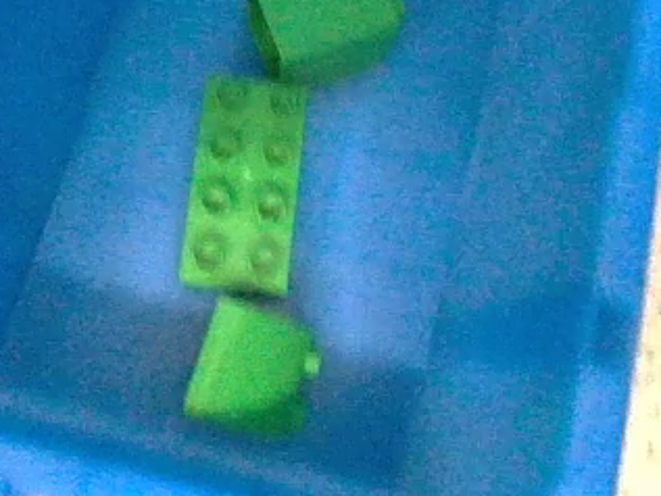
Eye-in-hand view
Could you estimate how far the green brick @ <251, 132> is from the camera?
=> 24.5 centimeters
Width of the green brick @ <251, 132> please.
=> 3.1 centimeters
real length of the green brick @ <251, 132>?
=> 6.3 centimeters
